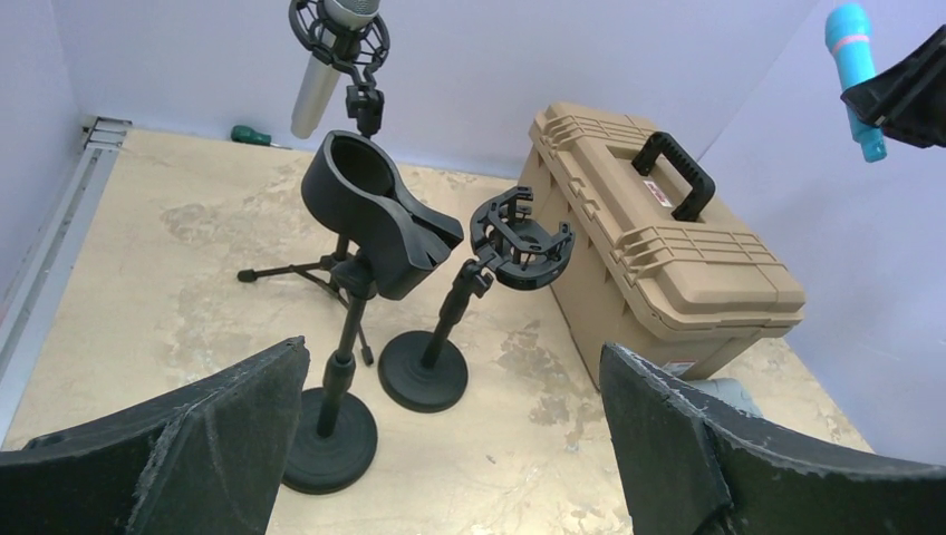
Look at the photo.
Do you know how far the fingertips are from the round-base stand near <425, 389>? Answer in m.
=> The distance separating the round-base stand near <425, 389> from the fingertips is 0.424 meters.
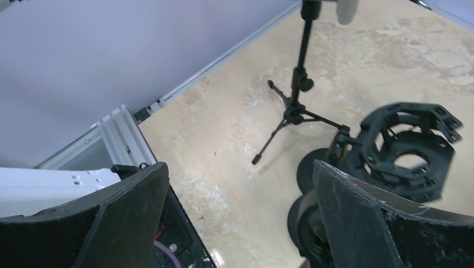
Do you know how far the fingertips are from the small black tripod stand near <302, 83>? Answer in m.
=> The distance separating the small black tripod stand from the fingertips is 0.254 meters.
